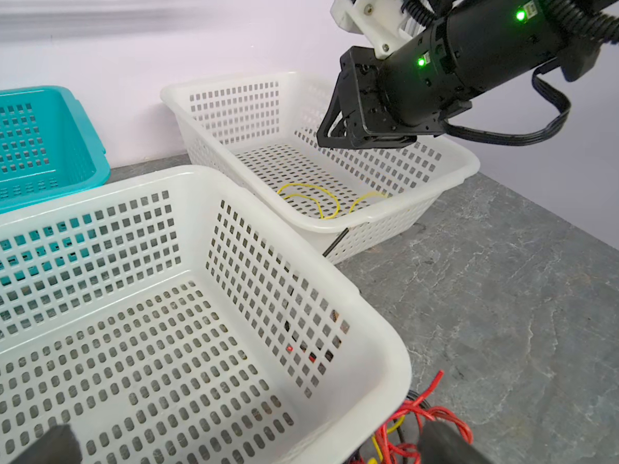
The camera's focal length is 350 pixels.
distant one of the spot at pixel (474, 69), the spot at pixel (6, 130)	the spot at pixel (6, 130)
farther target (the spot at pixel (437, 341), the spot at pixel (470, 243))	the spot at pixel (470, 243)
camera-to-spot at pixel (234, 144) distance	569 mm
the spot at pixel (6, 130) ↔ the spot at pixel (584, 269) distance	754 mm
